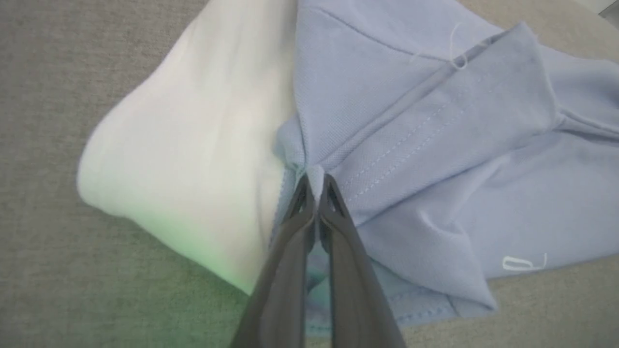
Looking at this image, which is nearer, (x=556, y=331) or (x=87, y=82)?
(x=87, y=82)

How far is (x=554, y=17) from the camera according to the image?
256 millimetres

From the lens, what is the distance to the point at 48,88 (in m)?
0.10

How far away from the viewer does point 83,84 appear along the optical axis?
100 millimetres

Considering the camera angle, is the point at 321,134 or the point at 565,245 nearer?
the point at 321,134

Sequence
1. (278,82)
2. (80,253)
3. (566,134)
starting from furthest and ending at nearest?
(566,134), (278,82), (80,253)

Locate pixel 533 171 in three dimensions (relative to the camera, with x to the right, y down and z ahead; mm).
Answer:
(147, 4, 148)

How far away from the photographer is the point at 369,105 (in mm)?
122

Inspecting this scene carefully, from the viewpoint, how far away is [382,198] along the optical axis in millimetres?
102

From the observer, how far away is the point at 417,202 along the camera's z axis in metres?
0.10

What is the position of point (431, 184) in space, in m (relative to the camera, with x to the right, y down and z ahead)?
(0.057, 0.009, 0.107)

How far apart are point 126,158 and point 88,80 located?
44 mm

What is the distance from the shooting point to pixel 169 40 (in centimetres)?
11.7

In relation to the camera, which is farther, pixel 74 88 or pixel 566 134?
pixel 566 134

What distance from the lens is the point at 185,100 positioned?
0.11 meters

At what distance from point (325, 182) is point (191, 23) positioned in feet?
0.35

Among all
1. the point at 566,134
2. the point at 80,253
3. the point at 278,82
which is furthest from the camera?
the point at 566,134

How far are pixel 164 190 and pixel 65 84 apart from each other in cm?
6.7

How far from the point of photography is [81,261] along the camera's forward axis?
0.09 meters

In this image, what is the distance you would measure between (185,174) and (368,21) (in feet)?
0.44

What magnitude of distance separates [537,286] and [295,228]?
171 millimetres

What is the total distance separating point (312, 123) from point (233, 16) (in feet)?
0.25

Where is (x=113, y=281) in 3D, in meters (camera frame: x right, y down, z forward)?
(-0.075, 0.045, 0.087)
